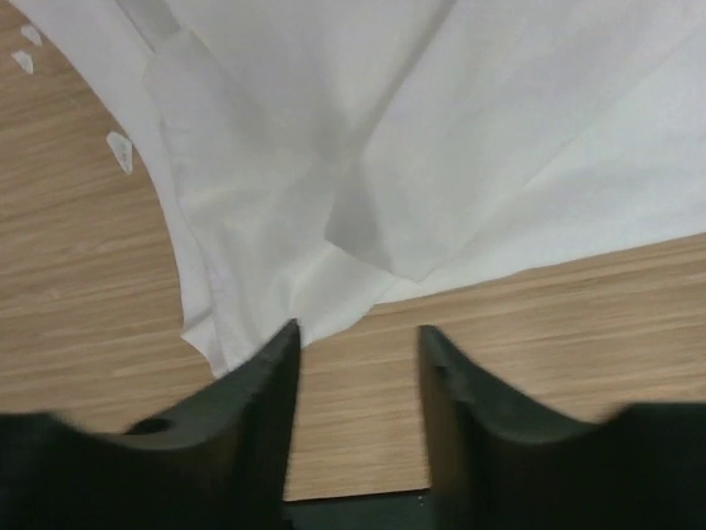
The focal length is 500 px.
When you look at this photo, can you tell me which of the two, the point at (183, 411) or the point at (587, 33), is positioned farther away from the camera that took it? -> point at (587, 33)
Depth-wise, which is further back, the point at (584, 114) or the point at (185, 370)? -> point at (185, 370)
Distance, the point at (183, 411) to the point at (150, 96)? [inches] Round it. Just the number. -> 5
